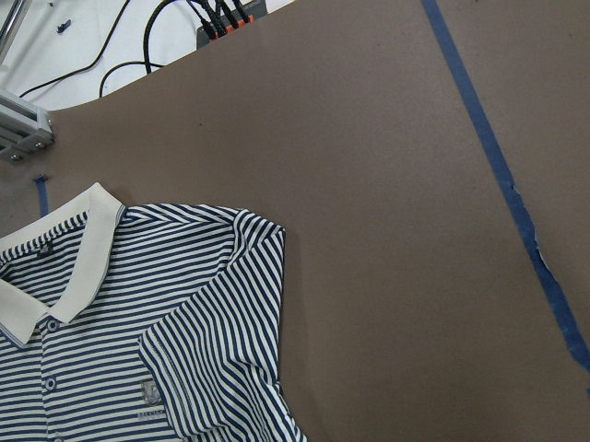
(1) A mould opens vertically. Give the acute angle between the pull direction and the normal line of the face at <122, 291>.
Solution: 3°
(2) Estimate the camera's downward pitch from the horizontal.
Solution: 67°
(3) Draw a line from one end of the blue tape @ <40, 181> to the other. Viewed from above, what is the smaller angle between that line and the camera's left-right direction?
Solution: 72°
